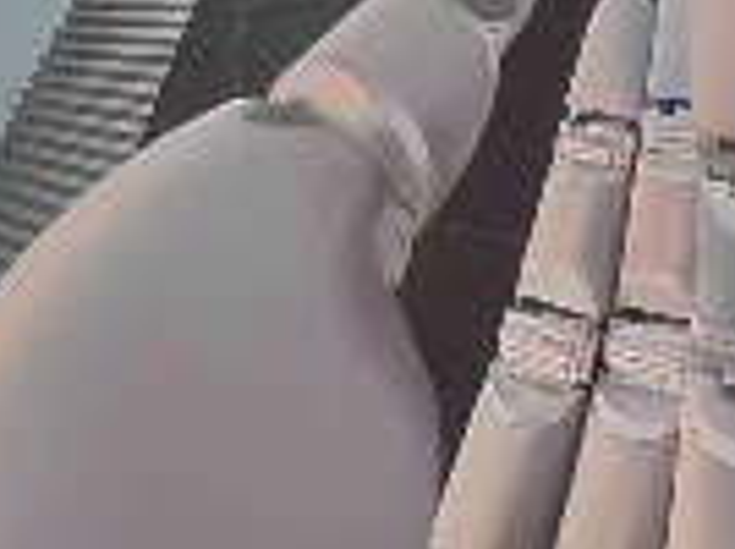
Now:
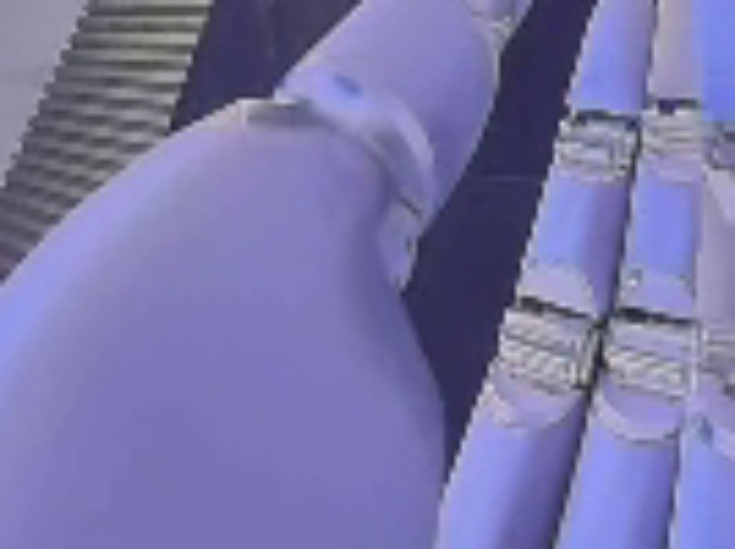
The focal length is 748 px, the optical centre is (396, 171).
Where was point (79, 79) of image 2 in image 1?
[47, 103]
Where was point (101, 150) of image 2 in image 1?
[65, 177]
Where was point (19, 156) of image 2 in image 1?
out of view
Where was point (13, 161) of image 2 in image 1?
out of view
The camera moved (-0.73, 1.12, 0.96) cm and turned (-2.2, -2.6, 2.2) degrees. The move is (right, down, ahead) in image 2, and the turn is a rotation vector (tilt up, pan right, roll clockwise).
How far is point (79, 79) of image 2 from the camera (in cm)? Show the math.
Same point in image 1: (47, 103)
Lens distortion: too large to triangulate
Estimated depth ≈ 139.0 cm
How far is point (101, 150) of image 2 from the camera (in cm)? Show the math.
Same point in image 1: (65, 177)
Lens distortion: too large to triangulate
Estimated depth ≈ 124.1 cm
